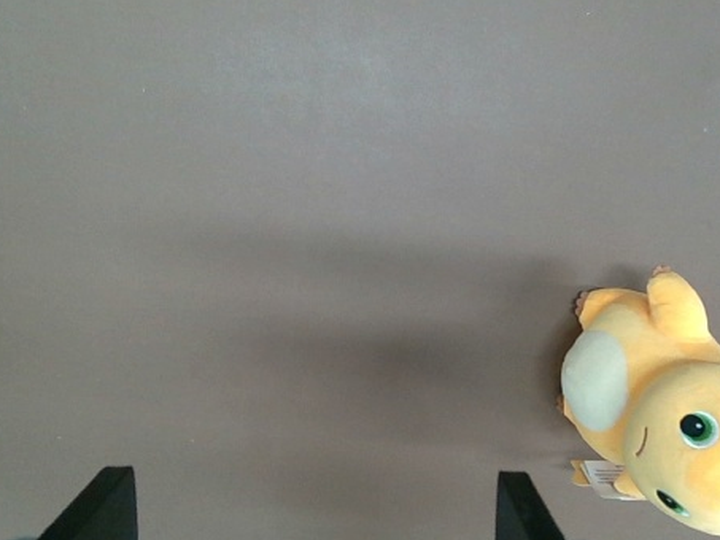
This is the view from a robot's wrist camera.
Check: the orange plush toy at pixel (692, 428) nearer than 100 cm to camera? yes
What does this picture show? A yellow-orange plush toy with green eyes and a pale belly lies at the right edge of a plain grey surface, with two dark gripper fingers visible at the bottom.
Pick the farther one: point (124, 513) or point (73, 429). It would be point (73, 429).
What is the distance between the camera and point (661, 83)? I'd say 54.5 cm.
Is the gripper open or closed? It is open.
